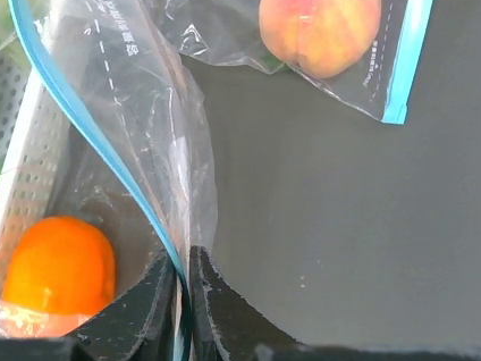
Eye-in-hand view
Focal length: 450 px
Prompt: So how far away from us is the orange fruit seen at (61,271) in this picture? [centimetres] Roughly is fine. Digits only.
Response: 26

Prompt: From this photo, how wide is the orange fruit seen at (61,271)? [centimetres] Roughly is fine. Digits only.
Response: 6

